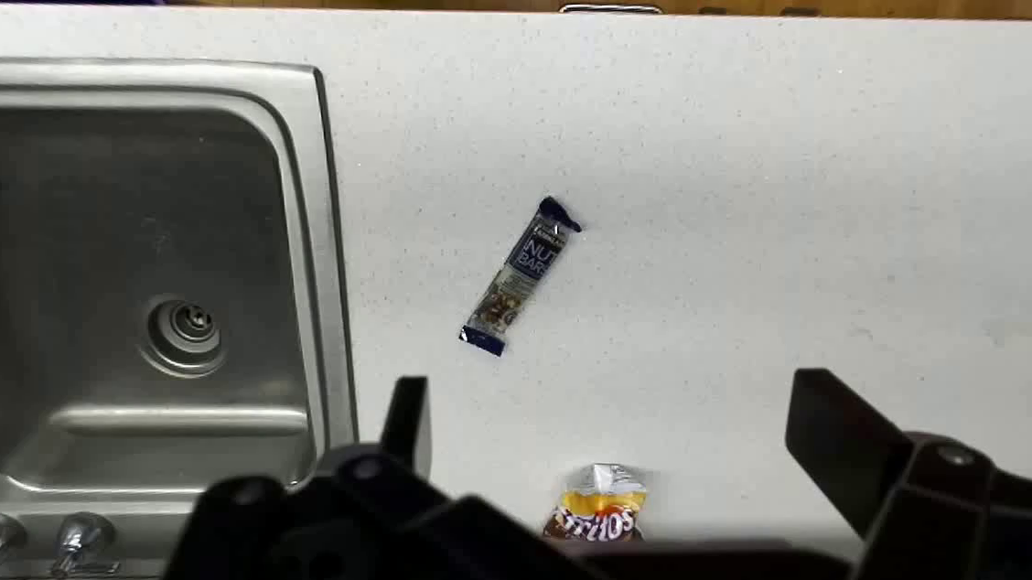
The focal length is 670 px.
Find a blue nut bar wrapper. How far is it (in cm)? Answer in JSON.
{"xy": [536, 250], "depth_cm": 61.8}
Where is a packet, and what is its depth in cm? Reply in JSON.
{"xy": [593, 518], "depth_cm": 74.7}
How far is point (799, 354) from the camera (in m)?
0.692
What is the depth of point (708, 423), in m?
0.728
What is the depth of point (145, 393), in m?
0.844
